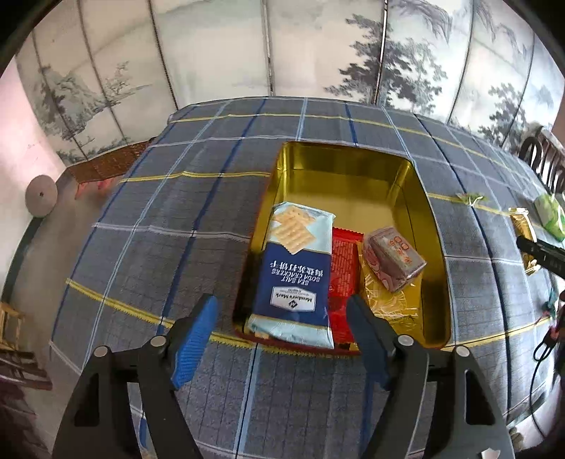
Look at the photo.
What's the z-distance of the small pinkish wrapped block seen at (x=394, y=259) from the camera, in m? 0.147 m.
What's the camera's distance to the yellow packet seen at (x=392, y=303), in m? It's 0.151 m away.
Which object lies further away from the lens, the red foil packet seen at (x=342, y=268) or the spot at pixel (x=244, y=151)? The spot at pixel (x=244, y=151).
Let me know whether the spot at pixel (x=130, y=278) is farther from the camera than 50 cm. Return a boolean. false
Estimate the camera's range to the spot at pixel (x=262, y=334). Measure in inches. Roughly 5.1 in.
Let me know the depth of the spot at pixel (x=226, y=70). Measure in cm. 75.8 cm.
